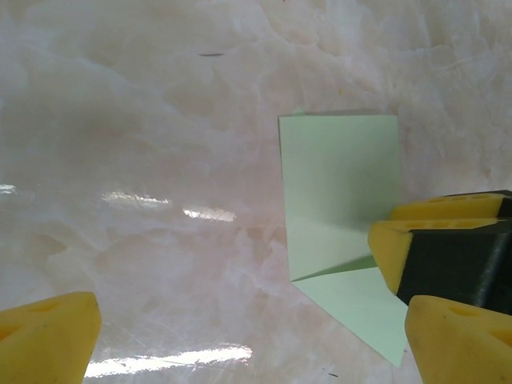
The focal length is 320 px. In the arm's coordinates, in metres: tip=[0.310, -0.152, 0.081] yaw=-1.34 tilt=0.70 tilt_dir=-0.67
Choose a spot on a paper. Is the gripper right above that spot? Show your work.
Paper: pixel (340, 160)
Where the gripper would land: (173, 260)
Gap right in the picture ≈ 0.109 m
Gap up in the picture ≈ 0.052 m
Picture right, in the arm's axes = (cos(yaw), sin(yaw)) = (cos(-1.34), sin(-1.34)) = (0.229, -0.973)
Picture up, in the arm's axes = (-sin(yaw), cos(yaw)) = (0.973, 0.229)
Move = gap right * picture right + gap up * picture up = 0.109 * (0.229, -0.973) + 0.052 * (0.973, 0.229) = (0.076, -0.094) m
New position = tip + move = (0.310, -0.152) + (0.076, -0.094) = (0.386, -0.246) m
Length of the move = sqrt(0.076^2 + (-0.094)^2) = 0.121 m
Lined up (within 0.02 m)? 0.121 >= 0.02, so no
